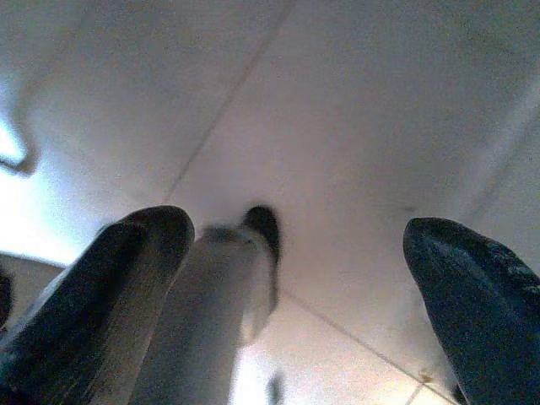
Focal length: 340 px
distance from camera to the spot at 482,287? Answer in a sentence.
Measured from the camera, the spot at 482,287 is 6.7 cm away.
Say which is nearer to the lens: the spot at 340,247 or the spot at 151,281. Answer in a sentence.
Looking at the spot at 340,247 and the spot at 151,281, the camera sits closer to the spot at 151,281.
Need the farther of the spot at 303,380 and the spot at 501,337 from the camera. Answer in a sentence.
Of the spot at 303,380 and the spot at 501,337, the one with the larger depth is the spot at 303,380.
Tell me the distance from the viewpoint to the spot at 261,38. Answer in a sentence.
The distance between the lens and the spot at 261,38 is 60.0 cm.
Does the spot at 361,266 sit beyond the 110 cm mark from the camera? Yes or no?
no
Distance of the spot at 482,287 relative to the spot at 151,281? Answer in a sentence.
Measured point to point, the spot at 151,281 and the spot at 482,287 are 6.9 cm apart.
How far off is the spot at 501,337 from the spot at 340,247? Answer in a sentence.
The vector from the spot at 340,247 to the spot at 501,337 has a length of 53.7 cm.
